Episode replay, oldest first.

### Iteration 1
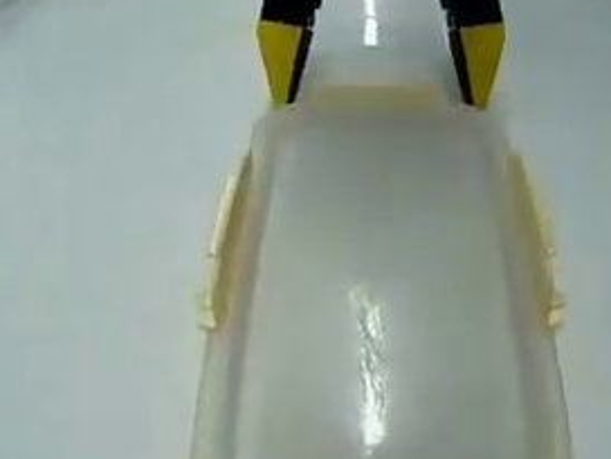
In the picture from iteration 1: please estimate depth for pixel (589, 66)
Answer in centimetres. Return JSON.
{"estimate_cm": 24.9}


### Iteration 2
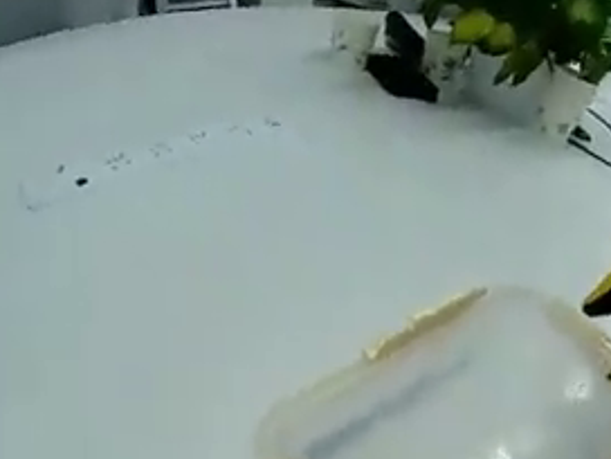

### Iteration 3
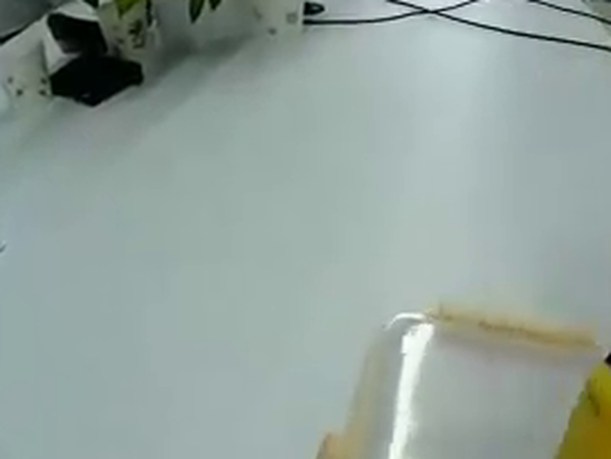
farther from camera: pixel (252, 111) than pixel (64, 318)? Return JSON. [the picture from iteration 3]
{"estimate": true}

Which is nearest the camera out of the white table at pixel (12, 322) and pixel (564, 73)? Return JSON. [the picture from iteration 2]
{"estimate": "white table at pixel (12, 322)"}

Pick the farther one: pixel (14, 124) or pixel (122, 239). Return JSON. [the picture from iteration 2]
{"estimate": "pixel (14, 124)"}

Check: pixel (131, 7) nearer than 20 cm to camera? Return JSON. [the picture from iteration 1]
{"estimate": false}

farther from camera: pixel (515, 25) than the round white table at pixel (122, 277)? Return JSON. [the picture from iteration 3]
{"estimate": true}

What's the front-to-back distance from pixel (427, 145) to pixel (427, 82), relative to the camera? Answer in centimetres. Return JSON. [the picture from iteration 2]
{"estimate_cm": 14.0}

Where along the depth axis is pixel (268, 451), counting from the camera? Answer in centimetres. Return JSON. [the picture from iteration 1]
{"estimate_cm": 13.0}

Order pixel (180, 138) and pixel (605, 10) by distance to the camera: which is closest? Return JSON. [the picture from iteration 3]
{"estimate": "pixel (180, 138)"}

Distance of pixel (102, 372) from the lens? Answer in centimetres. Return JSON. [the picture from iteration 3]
{"estimate_cm": 24.3}

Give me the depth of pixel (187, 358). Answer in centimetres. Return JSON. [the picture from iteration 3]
{"estimate_cm": 24.5}

